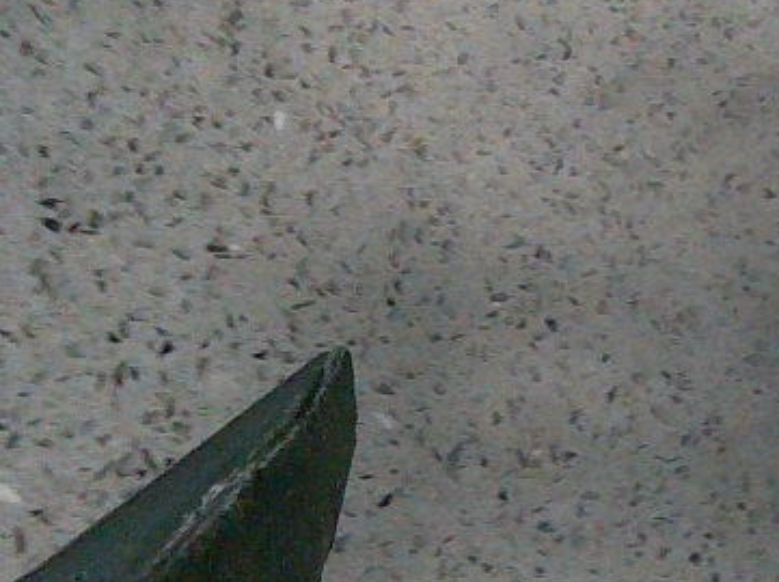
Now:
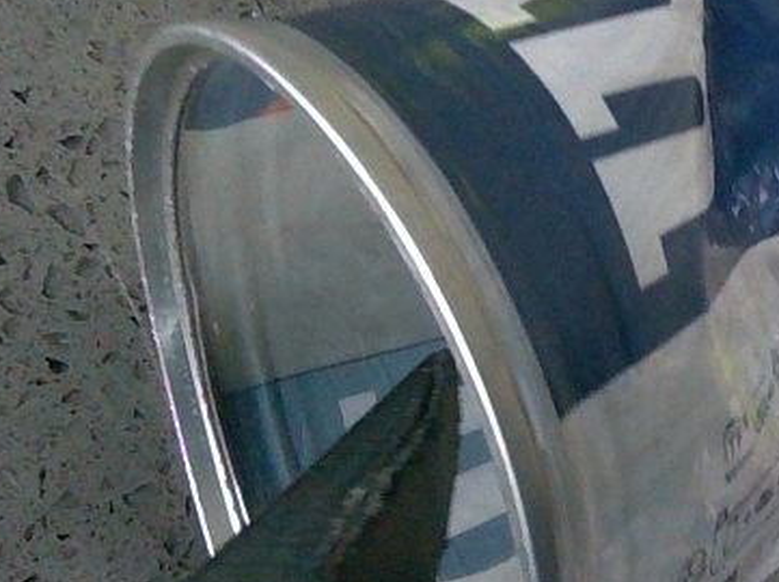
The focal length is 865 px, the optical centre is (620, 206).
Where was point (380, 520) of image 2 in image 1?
on the gripper
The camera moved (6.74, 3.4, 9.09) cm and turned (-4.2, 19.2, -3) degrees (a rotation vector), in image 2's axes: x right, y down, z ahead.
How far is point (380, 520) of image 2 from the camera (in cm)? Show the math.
Same point in image 1: it moves with the camera, so can't triangulate
Depth by eye ~ 7.4 cm
